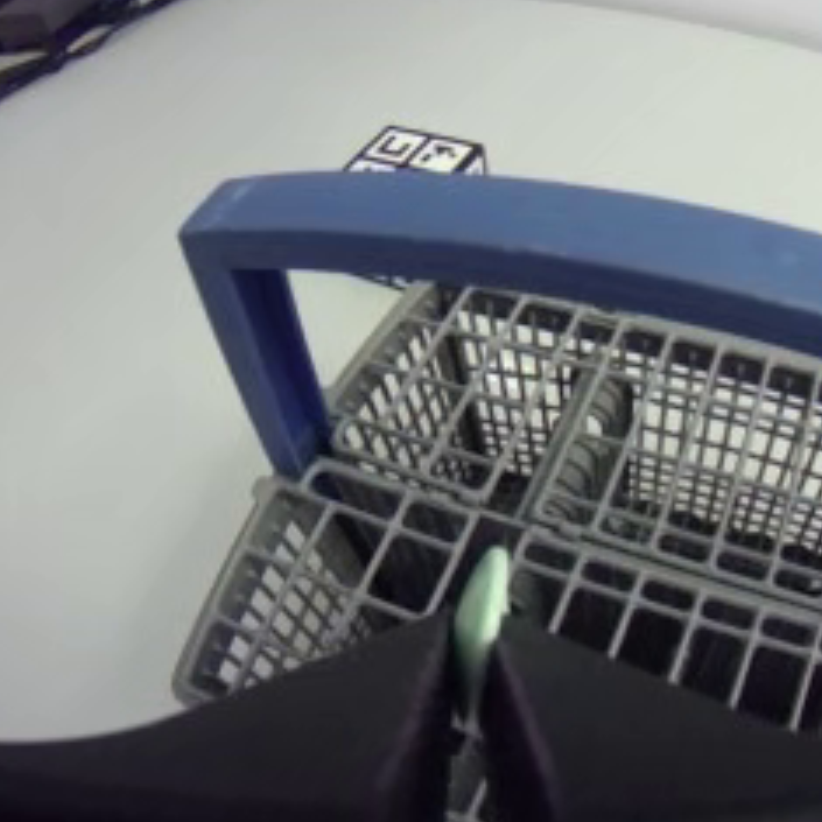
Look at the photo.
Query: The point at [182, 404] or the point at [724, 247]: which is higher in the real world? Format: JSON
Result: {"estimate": "point at [724, 247]"}
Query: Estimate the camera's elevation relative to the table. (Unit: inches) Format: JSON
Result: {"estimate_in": 11.4}
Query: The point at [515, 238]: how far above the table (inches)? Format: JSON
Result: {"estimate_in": 8.5}
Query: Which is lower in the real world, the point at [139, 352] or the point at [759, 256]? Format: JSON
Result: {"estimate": "point at [139, 352]"}
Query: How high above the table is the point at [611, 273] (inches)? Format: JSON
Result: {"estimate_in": 8.5}
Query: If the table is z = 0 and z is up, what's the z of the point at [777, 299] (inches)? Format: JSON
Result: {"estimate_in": 8.6}
